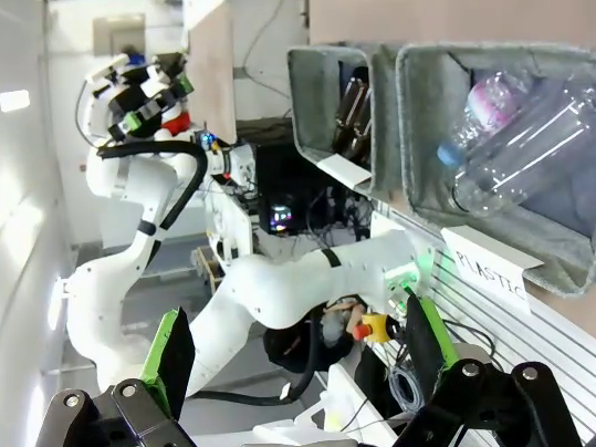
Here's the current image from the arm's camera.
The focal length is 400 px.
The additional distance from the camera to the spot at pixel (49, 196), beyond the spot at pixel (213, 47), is 8.4 ft.
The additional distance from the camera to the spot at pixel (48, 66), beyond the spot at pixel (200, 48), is 7.8 ft.
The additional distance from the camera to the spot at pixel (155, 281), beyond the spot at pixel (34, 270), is 3.8 ft.
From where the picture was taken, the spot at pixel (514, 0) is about 1.2 ft away.
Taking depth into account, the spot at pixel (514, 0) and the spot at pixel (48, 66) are 18.0 ft apart.
